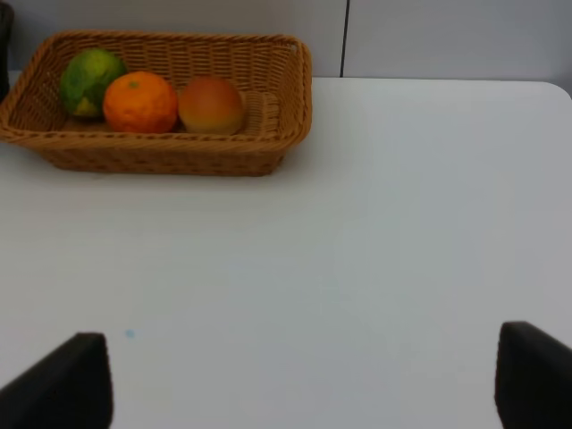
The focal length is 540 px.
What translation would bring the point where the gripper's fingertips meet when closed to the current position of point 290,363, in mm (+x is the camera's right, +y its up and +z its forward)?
(-1, -84, 302)

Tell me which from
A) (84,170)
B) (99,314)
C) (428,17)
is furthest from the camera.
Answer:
(428,17)

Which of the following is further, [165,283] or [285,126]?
[285,126]

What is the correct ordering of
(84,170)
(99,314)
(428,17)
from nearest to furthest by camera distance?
1. (99,314)
2. (84,170)
3. (428,17)

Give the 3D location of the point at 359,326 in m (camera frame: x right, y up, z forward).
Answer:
(0.059, -0.091, 0.447)

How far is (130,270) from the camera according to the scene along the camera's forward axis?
1.570 ft

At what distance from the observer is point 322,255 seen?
0.498 metres

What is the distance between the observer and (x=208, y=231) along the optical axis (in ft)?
1.682

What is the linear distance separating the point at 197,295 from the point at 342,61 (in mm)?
372

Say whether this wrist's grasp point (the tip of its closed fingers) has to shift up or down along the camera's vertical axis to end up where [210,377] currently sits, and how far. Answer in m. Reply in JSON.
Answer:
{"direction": "down", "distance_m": 0.092}

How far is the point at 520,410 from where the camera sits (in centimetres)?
10.9

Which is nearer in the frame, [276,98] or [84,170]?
[84,170]

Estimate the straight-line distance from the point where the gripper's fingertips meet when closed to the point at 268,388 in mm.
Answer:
305

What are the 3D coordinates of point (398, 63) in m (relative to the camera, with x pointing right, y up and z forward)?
(0.138, 0.190, 0.686)

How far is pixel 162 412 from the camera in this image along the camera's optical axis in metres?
0.393

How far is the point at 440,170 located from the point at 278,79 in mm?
218

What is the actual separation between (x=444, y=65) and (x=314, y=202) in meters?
0.284

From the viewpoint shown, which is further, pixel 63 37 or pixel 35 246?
pixel 63 37

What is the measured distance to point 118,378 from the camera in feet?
1.346

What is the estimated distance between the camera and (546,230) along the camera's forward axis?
0.528m

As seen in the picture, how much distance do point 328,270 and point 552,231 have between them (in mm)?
224

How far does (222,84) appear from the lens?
1.923 ft

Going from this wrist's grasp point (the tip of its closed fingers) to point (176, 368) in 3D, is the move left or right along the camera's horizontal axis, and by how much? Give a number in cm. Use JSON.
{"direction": "left", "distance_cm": 8.7}

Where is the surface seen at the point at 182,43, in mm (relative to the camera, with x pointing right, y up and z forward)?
(-121, 198, 628)

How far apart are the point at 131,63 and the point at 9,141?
19.3cm

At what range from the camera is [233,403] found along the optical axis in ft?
1.310

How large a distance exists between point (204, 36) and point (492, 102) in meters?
0.354
